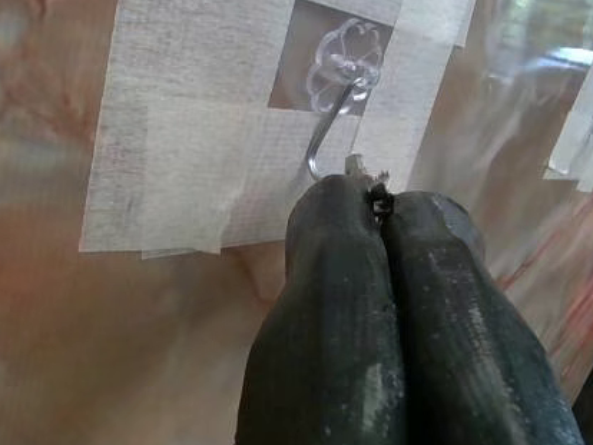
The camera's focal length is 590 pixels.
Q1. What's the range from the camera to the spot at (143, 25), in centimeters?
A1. 8.7 centimeters

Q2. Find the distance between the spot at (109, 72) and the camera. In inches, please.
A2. 3.5 inches

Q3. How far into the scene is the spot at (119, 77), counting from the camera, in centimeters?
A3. 8.9 centimeters

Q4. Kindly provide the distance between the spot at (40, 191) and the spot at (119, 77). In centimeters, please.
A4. 2.1 centimeters

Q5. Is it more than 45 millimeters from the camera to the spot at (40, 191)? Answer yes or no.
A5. Yes

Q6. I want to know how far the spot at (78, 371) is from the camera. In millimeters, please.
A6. 114 millimeters

